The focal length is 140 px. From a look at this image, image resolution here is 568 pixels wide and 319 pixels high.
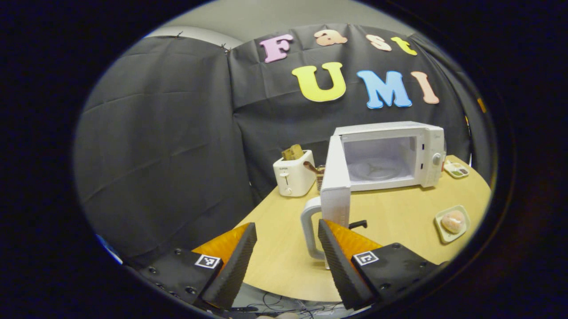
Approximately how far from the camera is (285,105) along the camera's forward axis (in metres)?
0.87

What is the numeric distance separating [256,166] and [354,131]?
2.625 ft

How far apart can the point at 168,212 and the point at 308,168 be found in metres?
0.73

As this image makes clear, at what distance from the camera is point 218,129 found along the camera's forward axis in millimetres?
824

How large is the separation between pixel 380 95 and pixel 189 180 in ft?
4.29

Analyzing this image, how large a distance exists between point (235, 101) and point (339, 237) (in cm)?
109.5

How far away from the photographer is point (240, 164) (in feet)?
3.18

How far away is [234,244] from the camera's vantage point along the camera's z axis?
0.09 metres

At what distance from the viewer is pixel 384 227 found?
298 millimetres

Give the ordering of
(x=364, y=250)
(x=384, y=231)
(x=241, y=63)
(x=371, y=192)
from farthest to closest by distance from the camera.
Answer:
(x=241, y=63) → (x=371, y=192) → (x=384, y=231) → (x=364, y=250)

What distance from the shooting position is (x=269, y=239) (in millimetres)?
383

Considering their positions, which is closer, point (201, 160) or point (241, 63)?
point (201, 160)

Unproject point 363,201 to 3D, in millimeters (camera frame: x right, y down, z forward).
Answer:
(294, 165, 451)

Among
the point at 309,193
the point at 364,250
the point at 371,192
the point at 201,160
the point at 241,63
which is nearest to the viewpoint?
the point at 364,250

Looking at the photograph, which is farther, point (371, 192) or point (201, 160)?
point (201, 160)

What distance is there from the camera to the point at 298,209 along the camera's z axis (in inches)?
20.58

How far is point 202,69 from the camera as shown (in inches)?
25.81

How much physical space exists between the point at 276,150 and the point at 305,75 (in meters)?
0.64

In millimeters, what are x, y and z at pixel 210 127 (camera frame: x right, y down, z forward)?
(-457, -243, 771)

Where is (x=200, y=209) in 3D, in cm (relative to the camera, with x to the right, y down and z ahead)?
(-48.3, 30.8, 67.2)

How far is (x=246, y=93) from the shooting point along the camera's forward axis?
904mm

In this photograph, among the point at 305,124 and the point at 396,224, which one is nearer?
the point at 396,224

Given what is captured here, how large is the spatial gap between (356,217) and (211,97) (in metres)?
1.07
